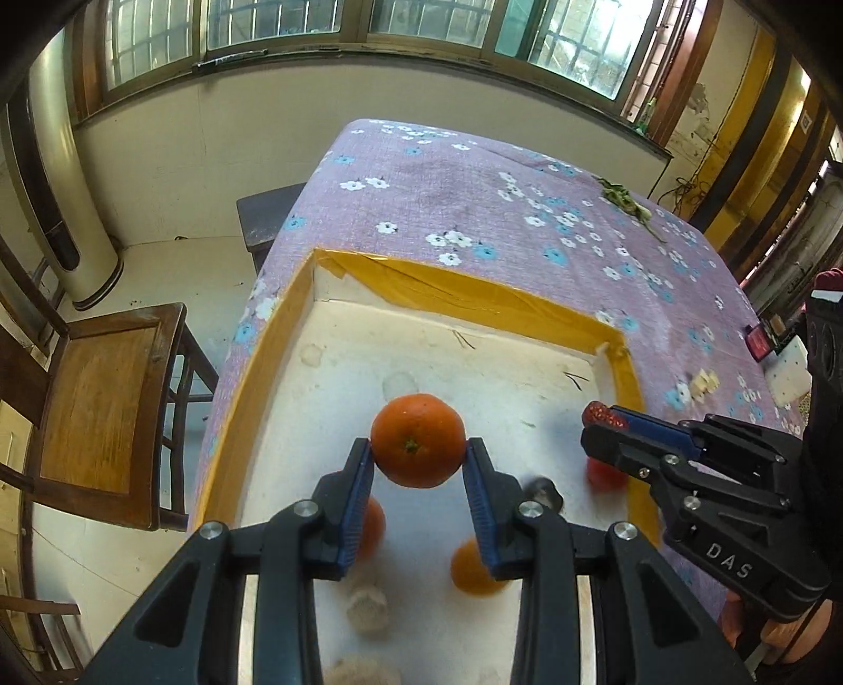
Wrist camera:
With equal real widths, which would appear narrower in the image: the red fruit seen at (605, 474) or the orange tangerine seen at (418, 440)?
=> the red fruit
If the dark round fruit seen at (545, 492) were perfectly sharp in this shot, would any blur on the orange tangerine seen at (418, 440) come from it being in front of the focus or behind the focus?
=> in front of the focus
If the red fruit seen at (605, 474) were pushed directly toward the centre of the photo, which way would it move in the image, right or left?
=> left
